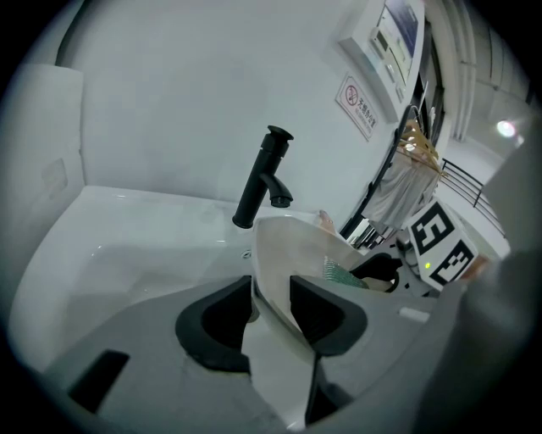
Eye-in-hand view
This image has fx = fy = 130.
What's the depth of point x=319, y=182 in this frame?
a: 62.1 cm
b: 41.0 cm
b

What's the depth of point x=384, y=217 in this frame?
a: 77.5 cm
b: 41.5 cm
a

What's the depth of point x=163, y=186 in this frame?
a: 11.4 cm
b: 45.0 cm
c: 89.5 cm
d: 22.7 cm
d

What's the depth of point x=317, y=109 in this frame?
a: 27.0 cm
b: 15.6 cm
c: 46.8 cm
a

What's the depth of point x=264, y=192 in this frame?
a: 22.4 cm
b: 45.3 cm
a

What's the depth of point x=207, y=186 in this frame?
a: 3.0 cm
b: 27.3 cm
c: 13.0 cm
d: 6.2 cm
b

How far does point x=361, y=242 lie from the point of view of this shot?
a: 41.5 cm
b: 155.6 cm
c: 80.3 cm
b

